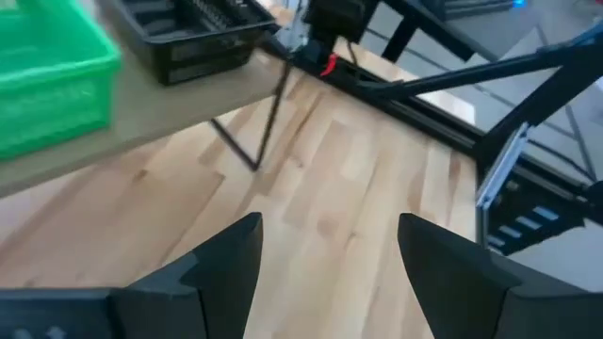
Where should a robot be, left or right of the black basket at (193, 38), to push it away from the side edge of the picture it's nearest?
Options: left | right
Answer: left
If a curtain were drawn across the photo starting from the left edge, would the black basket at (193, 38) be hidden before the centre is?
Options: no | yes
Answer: yes
